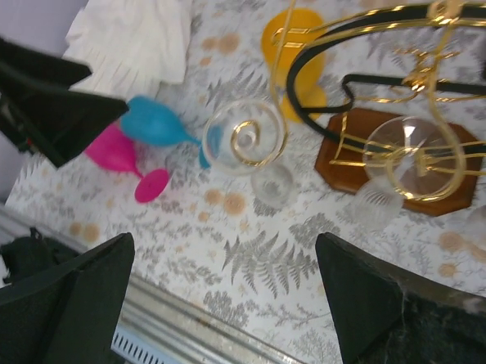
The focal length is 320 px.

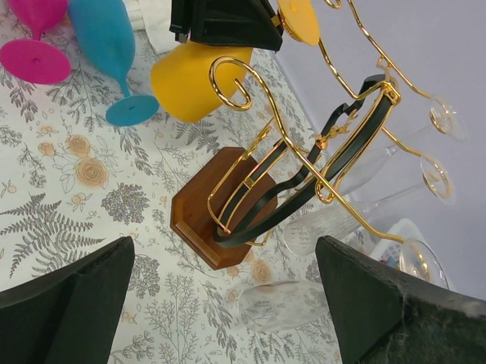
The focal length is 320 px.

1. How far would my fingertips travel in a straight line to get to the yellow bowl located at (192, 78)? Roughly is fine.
9 inches
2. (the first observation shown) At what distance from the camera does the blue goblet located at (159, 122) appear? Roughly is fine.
21 inches
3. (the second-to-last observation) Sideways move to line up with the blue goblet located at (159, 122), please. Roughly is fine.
left: 5 inches
